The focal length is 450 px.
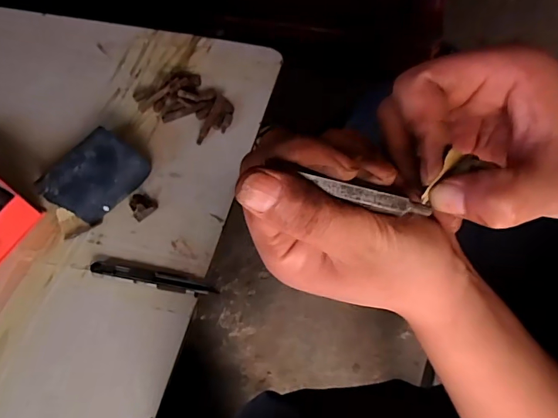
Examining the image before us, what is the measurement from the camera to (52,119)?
0.621 metres

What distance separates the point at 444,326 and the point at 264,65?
1.685 ft

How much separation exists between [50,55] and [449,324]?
2.248 ft

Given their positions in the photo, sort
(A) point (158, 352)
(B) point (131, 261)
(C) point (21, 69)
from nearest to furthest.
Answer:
(A) point (158, 352)
(B) point (131, 261)
(C) point (21, 69)

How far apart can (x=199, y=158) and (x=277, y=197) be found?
0.436m

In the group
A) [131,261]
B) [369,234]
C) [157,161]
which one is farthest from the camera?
[157,161]

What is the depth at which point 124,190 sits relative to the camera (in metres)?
0.547

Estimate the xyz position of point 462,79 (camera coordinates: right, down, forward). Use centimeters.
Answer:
(7.4, -5.2, 18.4)

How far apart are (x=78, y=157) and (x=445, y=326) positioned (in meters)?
0.478

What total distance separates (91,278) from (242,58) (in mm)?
367

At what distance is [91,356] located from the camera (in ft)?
1.523

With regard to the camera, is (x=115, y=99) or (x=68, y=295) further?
(x=115, y=99)

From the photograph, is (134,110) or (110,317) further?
(134,110)

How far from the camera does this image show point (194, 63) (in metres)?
0.652

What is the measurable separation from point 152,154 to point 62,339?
0.246 m

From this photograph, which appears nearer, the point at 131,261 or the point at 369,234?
the point at 369,234

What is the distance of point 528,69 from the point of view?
0.181 meters

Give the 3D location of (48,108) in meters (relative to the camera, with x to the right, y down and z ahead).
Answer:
(-0.324, -0.141, 0.628)

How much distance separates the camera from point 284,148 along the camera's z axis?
0.568 feet

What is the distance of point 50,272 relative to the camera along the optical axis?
0.509 m

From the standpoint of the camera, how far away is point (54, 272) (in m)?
0.510

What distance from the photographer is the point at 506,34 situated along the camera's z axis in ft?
3.965

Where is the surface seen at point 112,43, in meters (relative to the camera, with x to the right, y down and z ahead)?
(-0.251, -0.249, 0.677)
